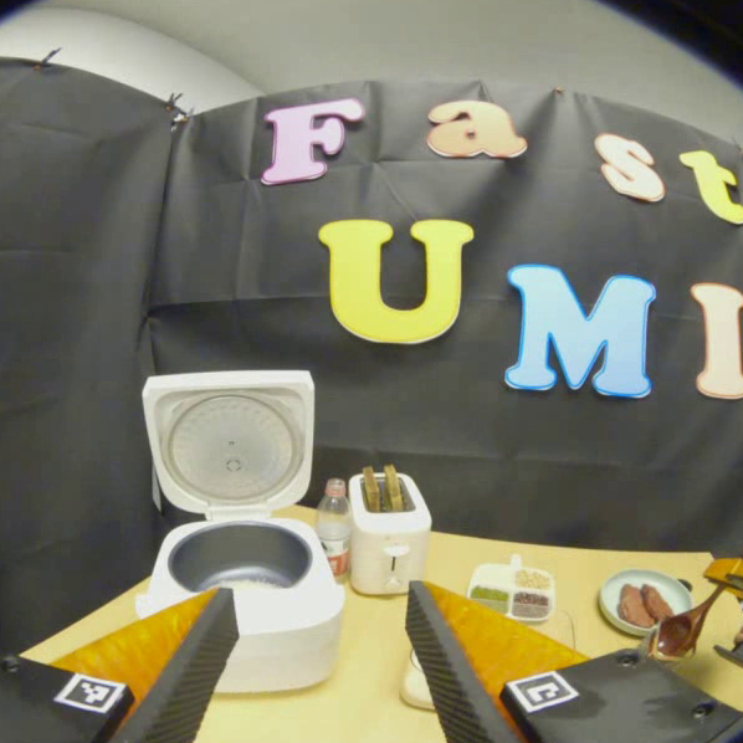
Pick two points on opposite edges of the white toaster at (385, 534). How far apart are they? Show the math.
True size ≈ 13.0 cm
Edge pixels: (353, 534), (429, 534)
Size in the image = 429 - 353 = 76 px
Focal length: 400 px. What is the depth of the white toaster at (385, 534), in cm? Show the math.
Depth = focal length × true size / size in the image = 400 × 13.0 / 76 = 68.4 cm
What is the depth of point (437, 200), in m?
0.784
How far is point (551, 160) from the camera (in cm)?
65.1
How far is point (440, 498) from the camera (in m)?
0.951
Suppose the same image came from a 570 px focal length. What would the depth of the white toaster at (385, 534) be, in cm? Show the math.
Depth = focal length × true size / size in the image = 570 × 13.0 / 76 = 97.5 cm
